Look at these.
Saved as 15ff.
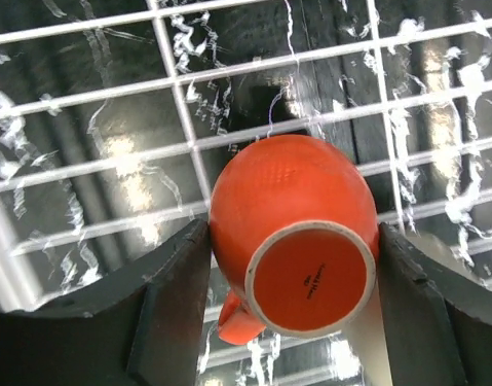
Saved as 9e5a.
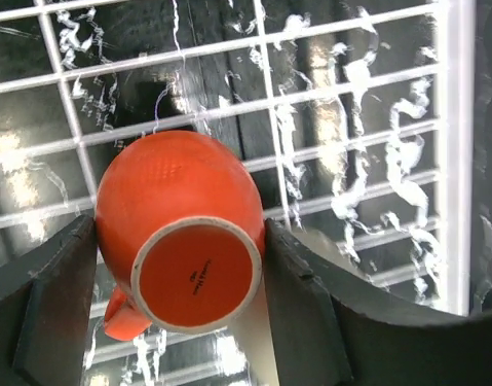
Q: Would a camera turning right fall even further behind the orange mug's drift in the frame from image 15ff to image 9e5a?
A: yes
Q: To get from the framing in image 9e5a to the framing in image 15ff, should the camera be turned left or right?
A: left
